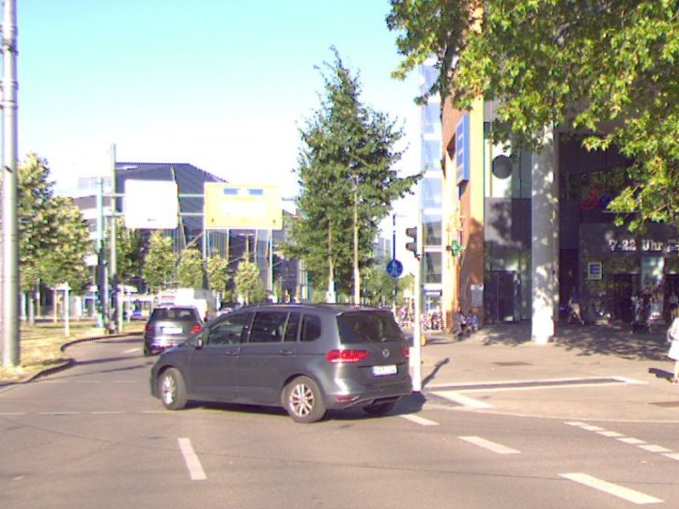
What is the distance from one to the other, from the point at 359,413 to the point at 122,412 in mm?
3243

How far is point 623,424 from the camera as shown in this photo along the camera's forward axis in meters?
11.8

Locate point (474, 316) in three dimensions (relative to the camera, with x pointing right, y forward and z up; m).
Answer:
(6.13, 41.56, -2.68)

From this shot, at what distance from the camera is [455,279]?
5300cm

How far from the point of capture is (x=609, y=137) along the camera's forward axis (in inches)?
762

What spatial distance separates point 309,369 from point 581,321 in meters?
29.5

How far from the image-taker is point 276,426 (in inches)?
466

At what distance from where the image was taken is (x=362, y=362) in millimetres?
12762

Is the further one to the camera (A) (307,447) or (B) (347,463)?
(A) (307,447)

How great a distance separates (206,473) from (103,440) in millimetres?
2597

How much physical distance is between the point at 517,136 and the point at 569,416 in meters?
13.1

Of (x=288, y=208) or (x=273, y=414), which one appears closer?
(x=273, y=414)

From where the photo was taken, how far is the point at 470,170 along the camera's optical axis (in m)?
44.5

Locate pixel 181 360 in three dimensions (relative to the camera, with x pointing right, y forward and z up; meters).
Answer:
(-2.35, 14.80, -1.57)

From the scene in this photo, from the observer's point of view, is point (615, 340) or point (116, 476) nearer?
point (116, 476)

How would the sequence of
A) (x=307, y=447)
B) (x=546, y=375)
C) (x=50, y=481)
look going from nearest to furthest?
1. (x=50, y=481)
2. (x=307, y=447)
3. (x=546, y=375)

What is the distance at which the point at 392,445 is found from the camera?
9989 millimetres

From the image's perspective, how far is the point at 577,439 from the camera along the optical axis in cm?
1044

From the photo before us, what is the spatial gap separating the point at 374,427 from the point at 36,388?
795 cm

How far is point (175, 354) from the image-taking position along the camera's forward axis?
14751 mm

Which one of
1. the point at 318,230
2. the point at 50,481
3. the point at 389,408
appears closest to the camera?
the point at 50,481

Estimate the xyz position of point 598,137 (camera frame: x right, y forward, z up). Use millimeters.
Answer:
(5448, 19215, 2391)

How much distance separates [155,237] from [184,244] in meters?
11.4
